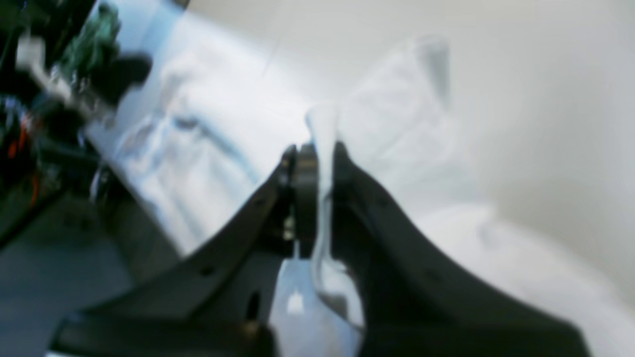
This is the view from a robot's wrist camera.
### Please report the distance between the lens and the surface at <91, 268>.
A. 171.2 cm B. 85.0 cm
A

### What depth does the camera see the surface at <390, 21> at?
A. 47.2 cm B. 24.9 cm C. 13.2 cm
B

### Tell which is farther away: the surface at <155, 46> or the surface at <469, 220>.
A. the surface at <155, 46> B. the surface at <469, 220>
A

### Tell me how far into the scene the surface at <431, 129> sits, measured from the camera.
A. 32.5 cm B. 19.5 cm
B

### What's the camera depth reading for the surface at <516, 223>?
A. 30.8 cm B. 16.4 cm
B

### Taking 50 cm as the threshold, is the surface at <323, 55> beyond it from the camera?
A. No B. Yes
A

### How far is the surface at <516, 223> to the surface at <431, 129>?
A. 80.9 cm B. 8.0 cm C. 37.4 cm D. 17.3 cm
B

